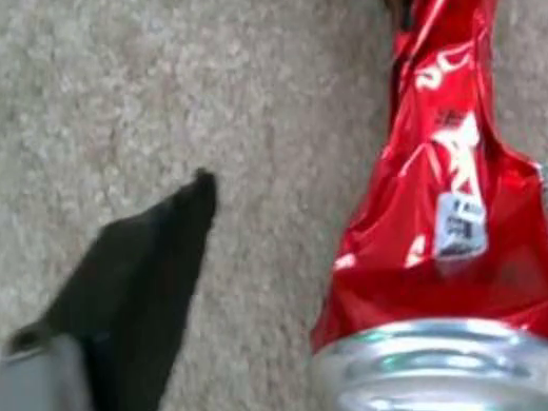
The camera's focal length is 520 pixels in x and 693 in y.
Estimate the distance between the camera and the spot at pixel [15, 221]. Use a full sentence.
The spot at pixel [15, 221] appears at a camera distance of 15.7 centimeters.
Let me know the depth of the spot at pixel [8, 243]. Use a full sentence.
The camera's distance to the spot at pixel [8, 243] comes out to 15.7 centimeters.
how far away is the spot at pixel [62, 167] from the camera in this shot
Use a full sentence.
The camera sees the spot at pixel [62, 167] at a depth of 15.6 centimeters.
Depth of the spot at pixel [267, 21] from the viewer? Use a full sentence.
The spot at pixel [267, 21] lies at roughly 14.8 centimeters from the camera.
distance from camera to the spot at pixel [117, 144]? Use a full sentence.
The range from the camera to the spot at pixel [117, 144] is 15.3 centimeters.
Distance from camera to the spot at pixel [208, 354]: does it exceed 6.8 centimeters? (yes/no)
Yes
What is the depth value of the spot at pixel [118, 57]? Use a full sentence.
Seen from the camera, the spot at pixel [118, 57] lies at a depth of 15.5 centimeters.
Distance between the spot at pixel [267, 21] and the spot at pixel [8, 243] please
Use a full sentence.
The spot at pixel [267, 21] and the spot at pixel [8, 243] sit about 8.6 centimeters from each other.
